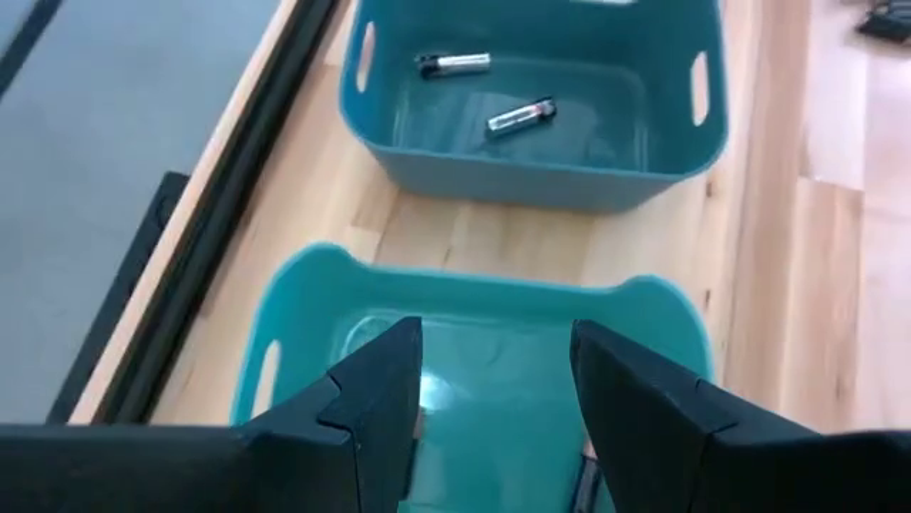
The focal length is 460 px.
Input: To head to the lighter teal bin at (501, 441), should the black-and-copper battery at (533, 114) move down or up in the image?
Output: Down
Input: Which way should the gripper move sideways to get away from the black-and-copper battery, left or right?
Output: Left
